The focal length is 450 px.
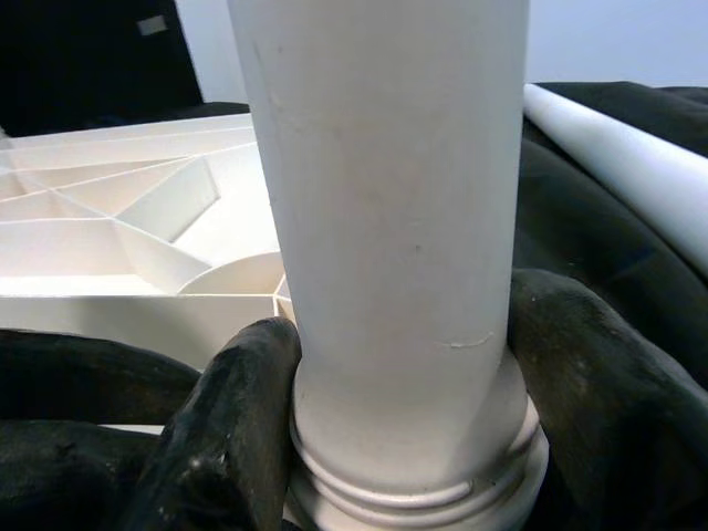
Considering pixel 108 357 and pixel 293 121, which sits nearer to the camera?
pixel 293 121

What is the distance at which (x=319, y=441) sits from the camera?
7.4 cm

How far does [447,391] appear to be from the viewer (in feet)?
0.230

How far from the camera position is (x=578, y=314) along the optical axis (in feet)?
0.225

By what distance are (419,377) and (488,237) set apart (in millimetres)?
23

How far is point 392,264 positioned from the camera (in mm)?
60

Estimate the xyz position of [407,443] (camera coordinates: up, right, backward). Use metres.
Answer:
(-0.029, 0.008, -0.071)

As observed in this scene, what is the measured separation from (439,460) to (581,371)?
0.026m

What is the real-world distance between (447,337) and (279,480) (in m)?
0.036

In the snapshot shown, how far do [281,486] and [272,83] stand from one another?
0.062 meters

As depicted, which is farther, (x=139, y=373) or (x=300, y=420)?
(x=139, y=373)

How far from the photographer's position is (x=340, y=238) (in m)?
0.060

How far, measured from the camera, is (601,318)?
6.7cm

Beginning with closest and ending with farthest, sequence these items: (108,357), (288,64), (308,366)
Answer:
1. (288,64)
2. (308,366)
3. (108,357)

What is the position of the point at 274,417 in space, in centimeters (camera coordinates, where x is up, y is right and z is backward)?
(-2.5, -1.3, -7.2)

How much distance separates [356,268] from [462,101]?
25mm

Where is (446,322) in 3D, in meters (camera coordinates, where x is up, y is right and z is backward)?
(-0.009, 0.013, -0.065)

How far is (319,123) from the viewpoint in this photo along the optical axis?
55 millimetres

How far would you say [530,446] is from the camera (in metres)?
0.077

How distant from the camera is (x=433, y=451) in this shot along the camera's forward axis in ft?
0.235

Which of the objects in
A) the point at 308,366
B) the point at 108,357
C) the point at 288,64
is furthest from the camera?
the point at 108,357

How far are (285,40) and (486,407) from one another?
63 millimetres

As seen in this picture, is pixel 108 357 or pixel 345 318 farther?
pixel 108 357
